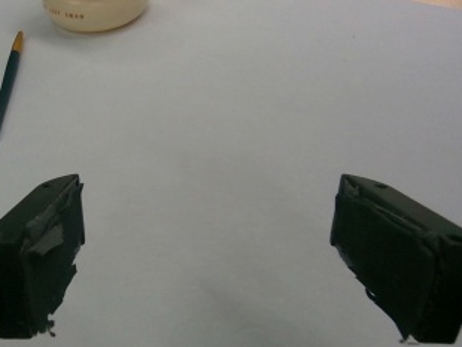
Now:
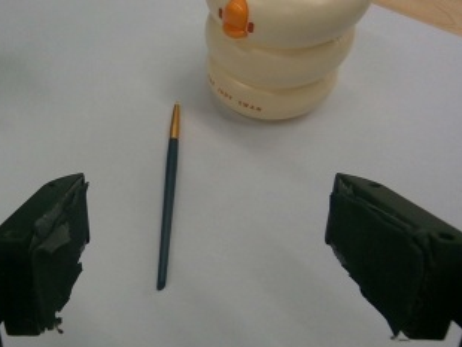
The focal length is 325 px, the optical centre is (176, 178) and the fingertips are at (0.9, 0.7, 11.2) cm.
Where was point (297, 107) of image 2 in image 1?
[126, 13]
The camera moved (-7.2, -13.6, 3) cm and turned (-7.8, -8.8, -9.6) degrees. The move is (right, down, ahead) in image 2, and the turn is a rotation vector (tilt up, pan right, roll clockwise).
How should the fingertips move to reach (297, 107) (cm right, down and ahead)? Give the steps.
Same point in image 1: (126, 13)
Lens distortion: small
With the camera's turn undone = (126, 13) rotated by (7.8, 8.8, 9.6) degrees = (208, -48)
Parallax in y = -48 - 107 = -155 px
Pixels from centre = -48 - 178 = -226 px
Depth = (focal length × move down - pixels from centre × move ahead) / parallax = (325 × (-13.6) - (-226) × 3) / (-155) = (-4420 - (-678)) / (-155) = -3742 / (-155) = 24.1 cm
Right of the camera = (x - centre x) × depth / focal length = (297 - 176) × 24.1 / 325 = 9.0 cm
Down from the camera = (y - centre y) × depth / focal length = (107 - 178) × 24.1 / 325 = -5.3 cm
From the fingertips = (right, down, depth) - fingertips = (9.0, -5.3, 24.1) - (0.9, 0.7, 11.2) = (8.1, -6.0, 12.9) cm
Between the fingers? no
